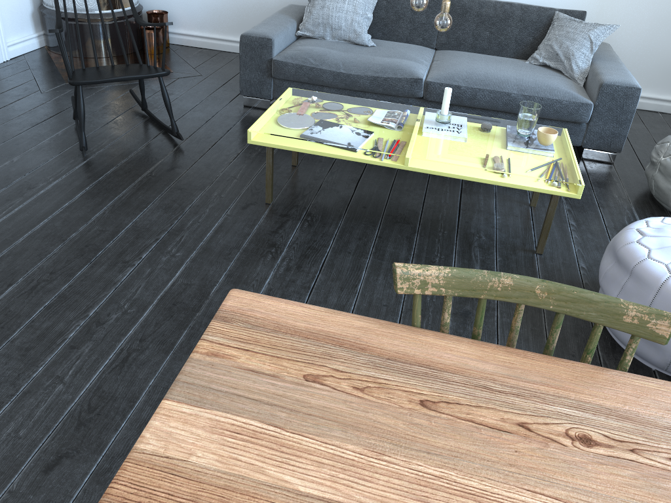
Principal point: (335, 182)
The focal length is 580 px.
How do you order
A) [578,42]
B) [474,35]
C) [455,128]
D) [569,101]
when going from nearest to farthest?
[569,101] < [578,42] < [474,35] < [455,128]

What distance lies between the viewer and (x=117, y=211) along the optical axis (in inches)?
102

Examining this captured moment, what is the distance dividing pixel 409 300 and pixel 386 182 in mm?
942

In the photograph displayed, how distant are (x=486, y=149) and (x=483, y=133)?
1.40 feet

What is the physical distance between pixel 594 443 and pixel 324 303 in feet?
4.51

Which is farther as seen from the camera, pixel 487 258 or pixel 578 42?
pixel 578 42

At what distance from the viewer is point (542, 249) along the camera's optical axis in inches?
99.0

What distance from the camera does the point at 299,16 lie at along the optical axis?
13.4 ft

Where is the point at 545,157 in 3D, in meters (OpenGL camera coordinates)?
(4.29, 0.52, -11.79)

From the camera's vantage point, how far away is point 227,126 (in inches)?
138

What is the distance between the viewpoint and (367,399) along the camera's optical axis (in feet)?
2.87

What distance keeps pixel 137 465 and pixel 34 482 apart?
0.95m

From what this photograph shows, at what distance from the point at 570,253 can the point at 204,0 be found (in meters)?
3.55

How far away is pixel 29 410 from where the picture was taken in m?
1.65

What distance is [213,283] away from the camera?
2194 mm

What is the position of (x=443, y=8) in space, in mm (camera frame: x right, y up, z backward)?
(436, 703, -2333)

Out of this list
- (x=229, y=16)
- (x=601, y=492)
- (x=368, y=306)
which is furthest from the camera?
(x=229, y=16)

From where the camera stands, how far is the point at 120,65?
11.0ft

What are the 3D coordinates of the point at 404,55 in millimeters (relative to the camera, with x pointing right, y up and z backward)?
(448, 822, -3740)

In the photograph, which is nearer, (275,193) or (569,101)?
(275,193)

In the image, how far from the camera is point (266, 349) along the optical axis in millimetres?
950

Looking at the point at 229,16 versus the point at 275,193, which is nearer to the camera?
the point at 275,193

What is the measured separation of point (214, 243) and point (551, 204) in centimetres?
142
